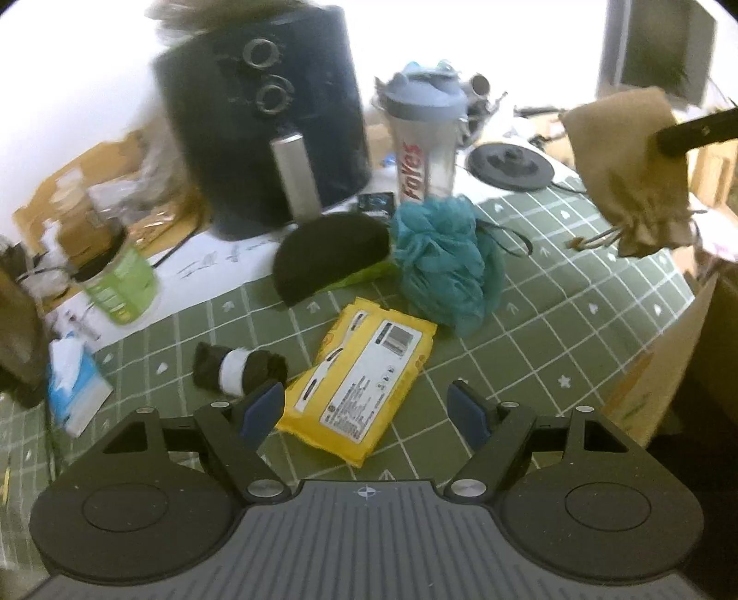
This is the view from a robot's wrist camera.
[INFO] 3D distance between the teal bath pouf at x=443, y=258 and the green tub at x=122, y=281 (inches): 14
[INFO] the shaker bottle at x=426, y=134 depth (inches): 13
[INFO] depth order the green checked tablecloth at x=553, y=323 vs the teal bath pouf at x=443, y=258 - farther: green checked tablecloth
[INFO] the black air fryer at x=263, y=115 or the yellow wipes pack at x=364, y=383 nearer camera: yellow wipes pack
